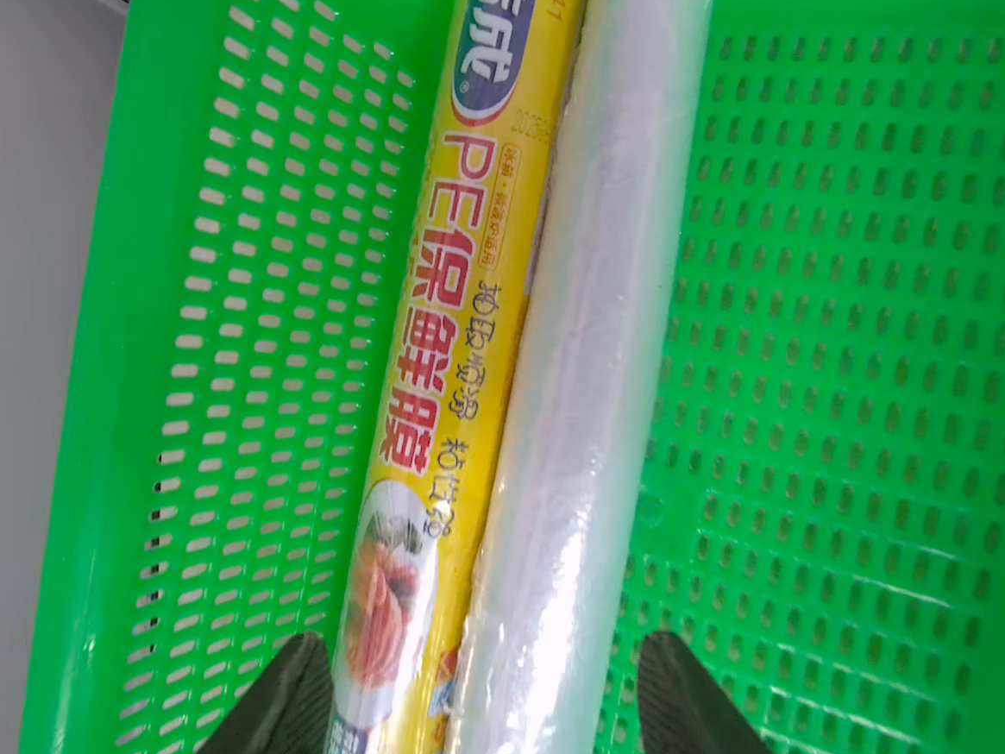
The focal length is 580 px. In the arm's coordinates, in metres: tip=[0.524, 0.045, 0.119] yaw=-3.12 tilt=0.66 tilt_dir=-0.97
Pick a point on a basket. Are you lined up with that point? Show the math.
Basket: pixel (896, 293)
Spot straight below the gripper: (563, 568)
Error right in the image ≈ 0.082 m
Error up in the image ≈ 0.066 m
Image right, in the arm's axes = (cos(yaw), sin(yaw)) = (cos(-3.12), sin(-3.12)) = (-1.000, -0.022)
Image up, in the arm's axes = (-sin(yaw), cos(yaw)) = (0.022, -1.000)
Move = error right · image right + error up · image up = 0.082 · (-1.000, -0.022) + 0.066 · (0.022, -1.000) = (-0.081, -0.068) m
Target = tip + move = (0.524, 0.045) + (-0.081, -0.068) = (0.443, -0.023) m
Length of the move = √((-0.081)² + (-0.068)²) = 0.106 m
Lined up (within 0.02 m)? 0.106 ≥ 0.02, so no
